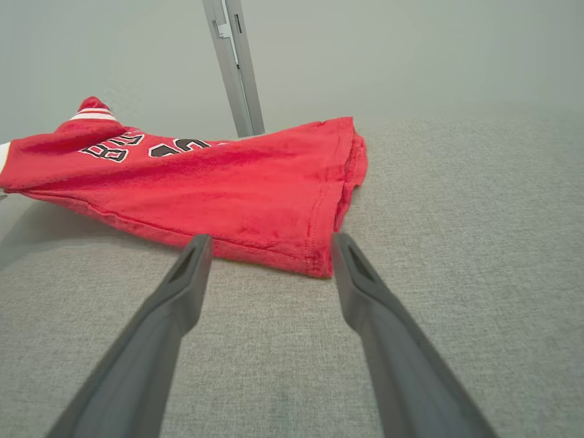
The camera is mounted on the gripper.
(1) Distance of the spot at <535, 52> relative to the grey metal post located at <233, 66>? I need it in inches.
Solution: I get 25.1 in.
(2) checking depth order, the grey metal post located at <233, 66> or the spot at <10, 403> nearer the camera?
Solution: The spot at <10, 403>, by the look of it.
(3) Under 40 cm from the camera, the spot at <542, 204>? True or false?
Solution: True
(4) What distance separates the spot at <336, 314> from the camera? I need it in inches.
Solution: It's about 7.4 in away.
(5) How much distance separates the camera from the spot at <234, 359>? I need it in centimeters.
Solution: Approximately 17.2 cm.
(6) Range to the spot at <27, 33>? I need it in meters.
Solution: Estimated at 0.594 m.
